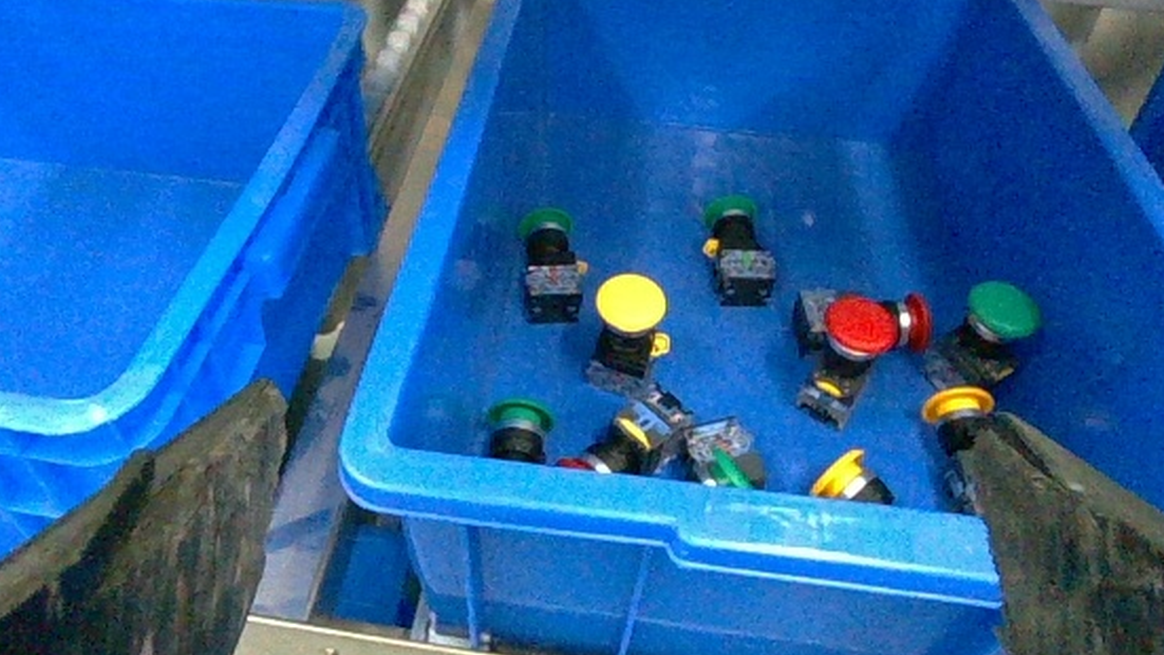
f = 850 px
Q1. In pixel coordinates, is x of the yellow cap near (x=632, y=301) minus x of the green-capped button near (x=1002, y=307) positive or negative?
A1. negative

Q2. With x increasing rightward, is the step dx from the image centre to the red button near (x=862, y=326) positive?
A2. yes

Q3. If a divider were set up midway between the red button near (x=862, y=326) and the yellow cap near (x=632, y=301), which compartment would the red button near (x=862, y=326) end up in, from the camera's view: right or left?
A3. right

Q4. Which border of the image, left or right, is farther from the green-capped button near (x=1002, y=307)?
A4. left

